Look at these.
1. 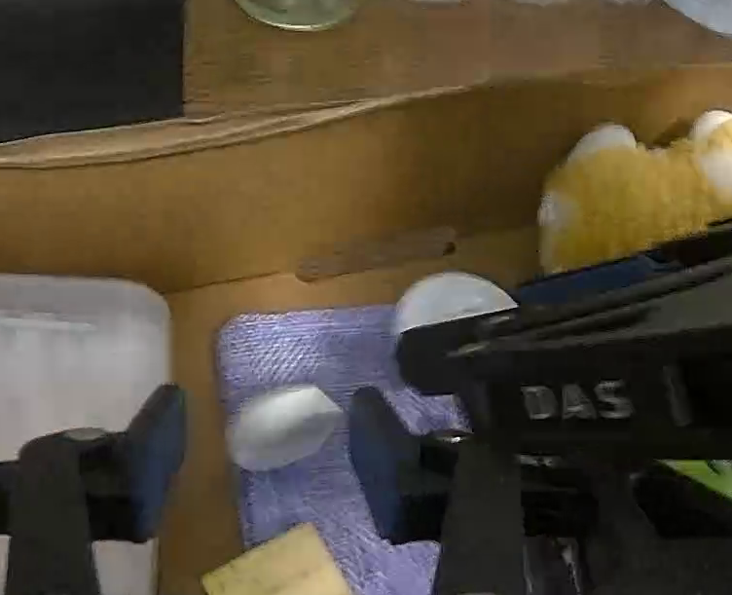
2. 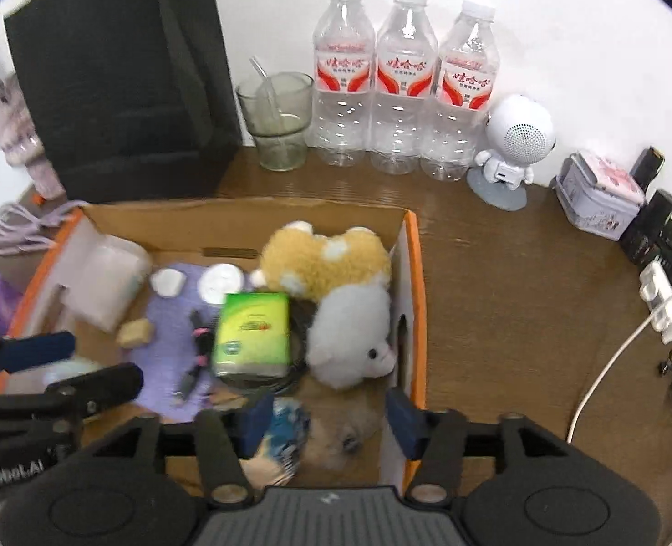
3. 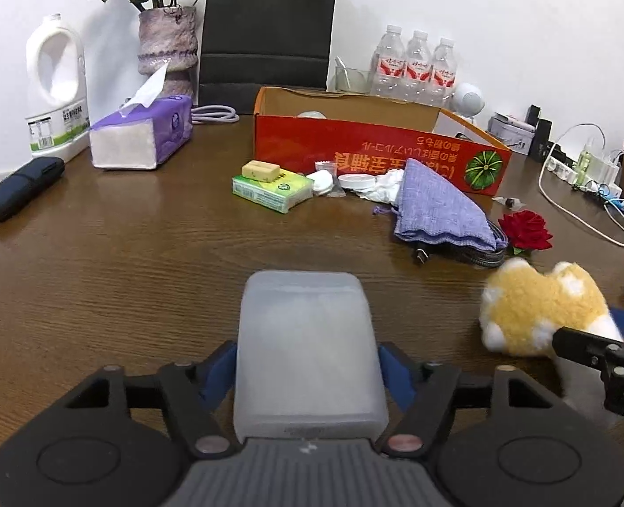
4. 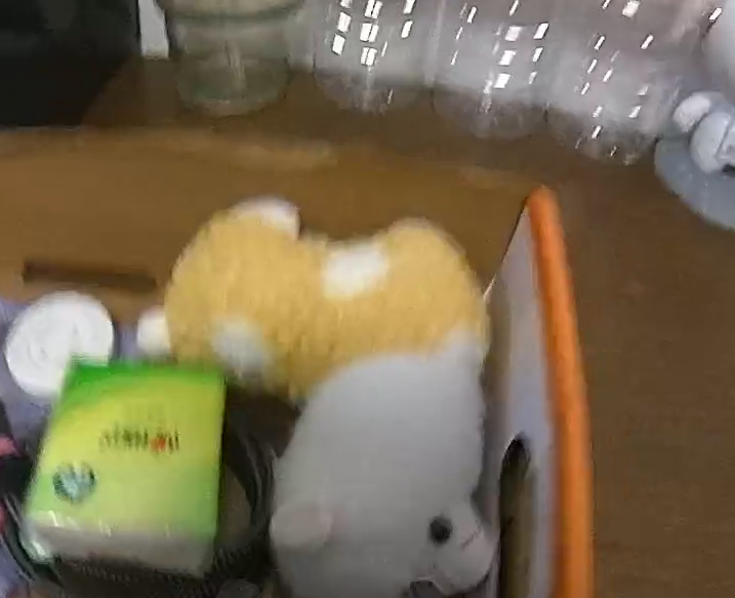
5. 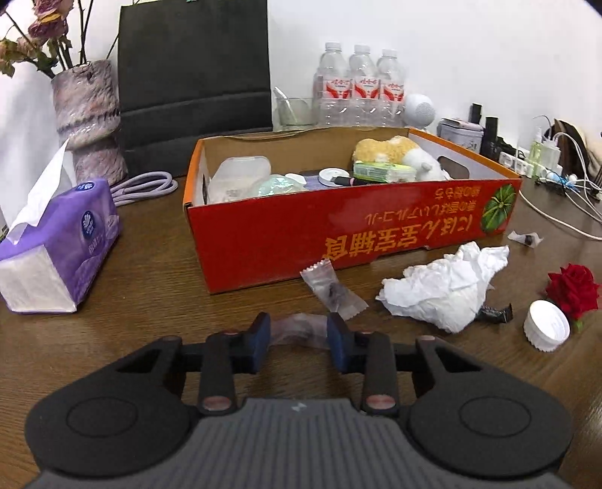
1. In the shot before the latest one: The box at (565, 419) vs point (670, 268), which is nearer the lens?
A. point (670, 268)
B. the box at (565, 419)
B.
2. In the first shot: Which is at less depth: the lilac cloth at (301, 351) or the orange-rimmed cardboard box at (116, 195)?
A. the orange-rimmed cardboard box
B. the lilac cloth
A.
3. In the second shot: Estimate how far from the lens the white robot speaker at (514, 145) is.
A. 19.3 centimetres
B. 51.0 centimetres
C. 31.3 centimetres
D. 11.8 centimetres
C.
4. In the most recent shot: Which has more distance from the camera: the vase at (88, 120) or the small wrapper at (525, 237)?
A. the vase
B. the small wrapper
A.
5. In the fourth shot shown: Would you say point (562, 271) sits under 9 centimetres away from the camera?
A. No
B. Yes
A.
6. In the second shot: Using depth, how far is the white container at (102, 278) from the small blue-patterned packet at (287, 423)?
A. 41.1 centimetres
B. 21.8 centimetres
B.
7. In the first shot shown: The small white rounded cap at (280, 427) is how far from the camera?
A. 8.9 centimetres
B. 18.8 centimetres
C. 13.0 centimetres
B.
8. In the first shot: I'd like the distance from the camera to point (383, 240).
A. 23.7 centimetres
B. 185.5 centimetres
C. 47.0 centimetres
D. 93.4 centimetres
A.
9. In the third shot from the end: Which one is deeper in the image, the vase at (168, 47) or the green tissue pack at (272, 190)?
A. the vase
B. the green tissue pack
A.
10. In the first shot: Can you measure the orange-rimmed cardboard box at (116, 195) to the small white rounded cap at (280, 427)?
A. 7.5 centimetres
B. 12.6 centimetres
A.
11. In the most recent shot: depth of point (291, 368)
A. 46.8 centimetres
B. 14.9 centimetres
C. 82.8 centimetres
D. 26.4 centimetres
B.
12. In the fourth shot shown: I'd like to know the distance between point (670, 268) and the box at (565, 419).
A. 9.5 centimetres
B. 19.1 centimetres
B.
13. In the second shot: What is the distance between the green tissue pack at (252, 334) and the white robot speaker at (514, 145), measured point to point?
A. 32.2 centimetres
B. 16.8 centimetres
A.
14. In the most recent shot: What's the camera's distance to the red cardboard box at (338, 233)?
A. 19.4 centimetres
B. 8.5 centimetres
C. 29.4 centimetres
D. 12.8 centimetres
A.
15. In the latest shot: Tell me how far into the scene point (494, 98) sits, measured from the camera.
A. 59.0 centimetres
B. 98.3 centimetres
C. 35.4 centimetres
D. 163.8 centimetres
A.
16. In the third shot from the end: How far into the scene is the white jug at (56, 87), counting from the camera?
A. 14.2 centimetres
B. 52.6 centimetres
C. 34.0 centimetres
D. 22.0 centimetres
C.
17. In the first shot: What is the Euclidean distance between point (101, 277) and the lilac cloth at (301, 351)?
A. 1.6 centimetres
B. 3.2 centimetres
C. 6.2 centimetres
C.
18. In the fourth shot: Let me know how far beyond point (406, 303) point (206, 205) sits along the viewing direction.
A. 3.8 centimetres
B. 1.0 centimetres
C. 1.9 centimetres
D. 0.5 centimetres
A.
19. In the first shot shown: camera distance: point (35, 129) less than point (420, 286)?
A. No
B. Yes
A.
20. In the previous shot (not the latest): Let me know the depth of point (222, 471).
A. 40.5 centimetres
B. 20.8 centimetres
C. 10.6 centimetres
B.
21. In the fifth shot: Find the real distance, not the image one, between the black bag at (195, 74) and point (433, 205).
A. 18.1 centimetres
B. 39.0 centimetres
B.
